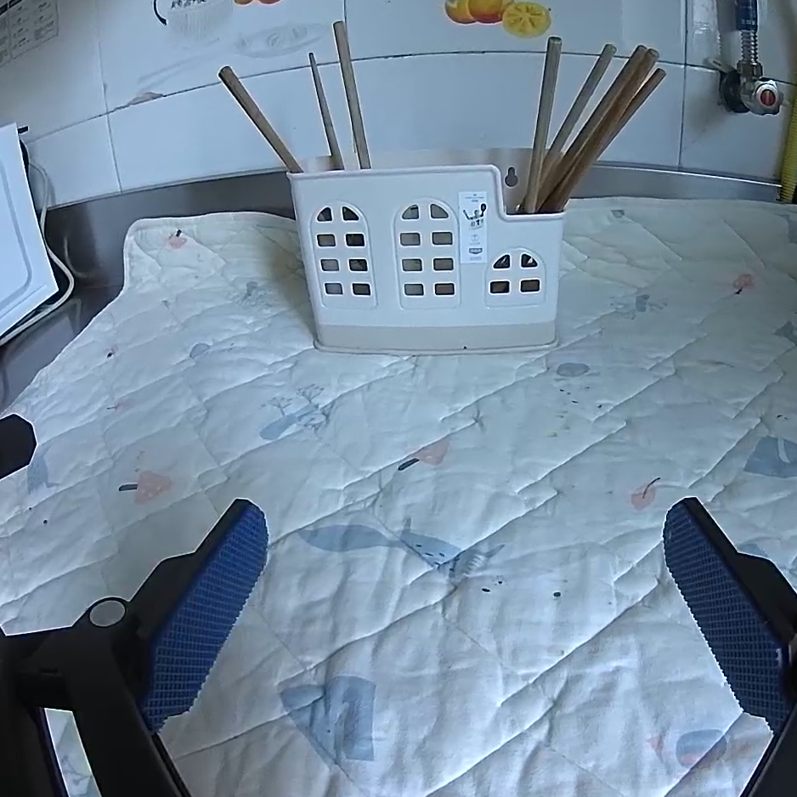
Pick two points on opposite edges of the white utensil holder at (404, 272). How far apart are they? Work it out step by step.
Physical size ≈ 18.6 cm
Edge pixels: (302, 254), (560, 249)
Size in the image = sqrt((560 - 302)^2 + (254 - 249)^2) = 258 px
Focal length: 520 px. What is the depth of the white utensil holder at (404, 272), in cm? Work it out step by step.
Depth = focal length * physical size / size in the image = 520 * 18.6 / 258 = 37.5 cm
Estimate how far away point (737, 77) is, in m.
0.396
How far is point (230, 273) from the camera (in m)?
0.531
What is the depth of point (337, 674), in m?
0.187
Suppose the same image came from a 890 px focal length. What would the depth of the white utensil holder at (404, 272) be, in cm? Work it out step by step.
Depth = focal length * physical size / size in the image = 890 * 18.6 / 258 = 64.2 cm
